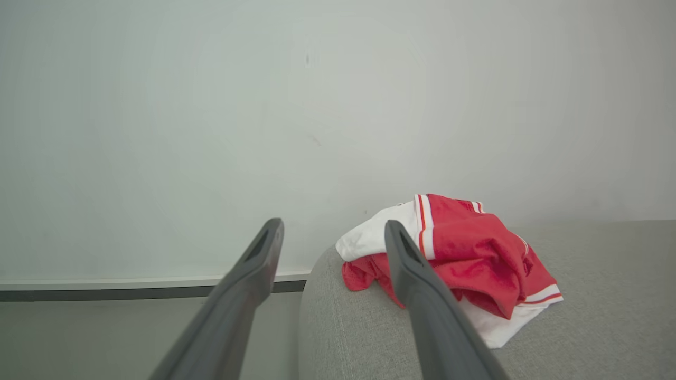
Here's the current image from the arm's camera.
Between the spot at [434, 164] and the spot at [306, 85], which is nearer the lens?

the spot at [306, 85]

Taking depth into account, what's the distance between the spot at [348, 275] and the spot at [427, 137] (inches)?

around 16.6 inches

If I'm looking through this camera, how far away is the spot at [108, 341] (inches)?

around 22.3 inches

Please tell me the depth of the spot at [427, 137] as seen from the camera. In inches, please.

around 23.3 inches

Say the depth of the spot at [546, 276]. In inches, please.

around 10.6 inches

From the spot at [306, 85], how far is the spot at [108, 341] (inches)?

around 28.4 inches

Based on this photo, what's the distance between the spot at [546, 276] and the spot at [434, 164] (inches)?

around 15.9 inches

